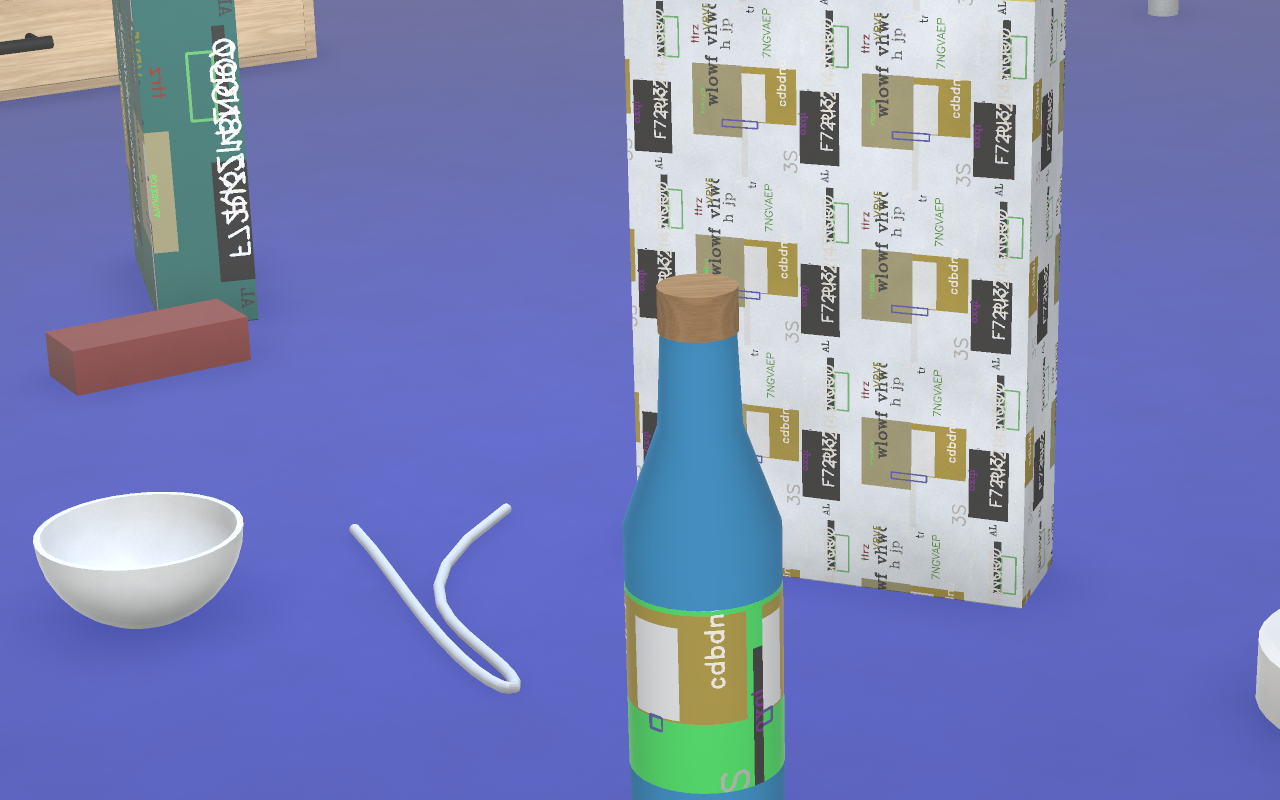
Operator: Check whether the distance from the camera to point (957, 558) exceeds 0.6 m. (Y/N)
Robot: Y
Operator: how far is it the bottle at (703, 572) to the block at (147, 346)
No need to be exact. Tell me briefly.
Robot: Close to 0.7 m.
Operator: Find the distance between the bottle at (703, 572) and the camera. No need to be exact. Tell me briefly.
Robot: About 1.0 m.
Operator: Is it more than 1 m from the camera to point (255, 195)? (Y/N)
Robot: Y
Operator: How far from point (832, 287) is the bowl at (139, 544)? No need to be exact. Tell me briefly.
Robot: I get 0.4 m.
